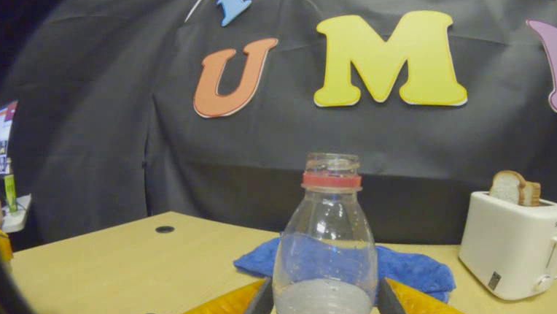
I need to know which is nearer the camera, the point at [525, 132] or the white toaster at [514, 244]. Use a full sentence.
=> Weighing the point at [525, 132] against the white toaster at [514, 244] for camera distance, the nearer is the white toaster at [514, 244].
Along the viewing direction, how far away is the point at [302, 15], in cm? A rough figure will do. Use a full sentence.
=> The point at [302, 15] appears at a camera distance of 64 cm.
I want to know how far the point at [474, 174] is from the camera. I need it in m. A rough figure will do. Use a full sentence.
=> The camera is separated from the point at [474, 174] by 0.35 m.
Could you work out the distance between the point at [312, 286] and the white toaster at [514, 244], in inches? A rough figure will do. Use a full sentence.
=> Between the point at [312, 286] and the white toaster at [514, 244], the distance is 12 in.
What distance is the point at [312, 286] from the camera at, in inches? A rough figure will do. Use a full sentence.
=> The point at [312, 286] is at a depth of 4 in.
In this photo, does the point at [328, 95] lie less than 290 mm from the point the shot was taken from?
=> No.
